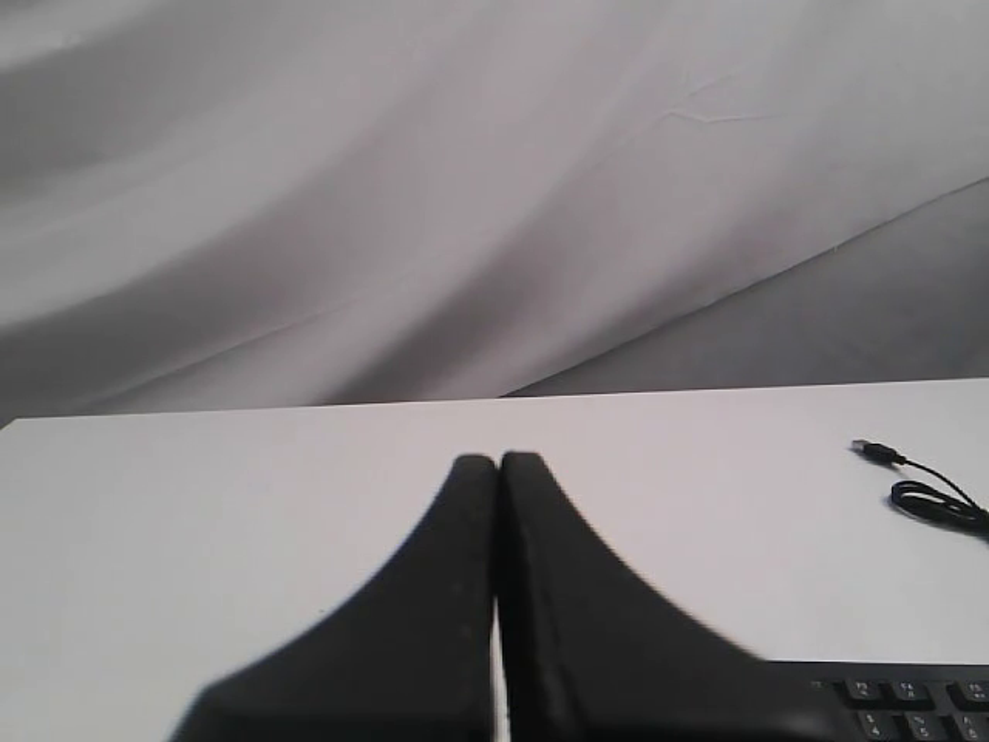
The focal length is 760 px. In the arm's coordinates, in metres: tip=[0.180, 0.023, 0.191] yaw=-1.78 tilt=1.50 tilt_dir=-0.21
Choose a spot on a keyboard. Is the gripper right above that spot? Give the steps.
Keyboard: pixel (904, 704)
Spot straight below the gripper: below the image
Error right in the image: about 0.127 m
Error up in the image: about 0.083 m
Image right, in the arm's axes = (cos(yaw), sin(yaw)) = (cos(-1.78), sin(-1.78)) = (-0.208, -0.978)
Image up, in the arm's axes = (-sin(yaw), cos(yaw)) = (0.978, -0.208)
Move = error right * image right + error up * image up = 0.127 * (-0.208, -0.978) + 0.083 * (0.978, -0.208) = (0.055, -0.141) m
Target = tip + move = (0.180, 0.023) + (0.055, -0.141) = (0.235, -0.118) m
Distance to move = sqrt(0.055^2 + (-0.141)^2) = 0.151 m
Lined up (within 0.02 m)? 0.151 >= 0.02, so no
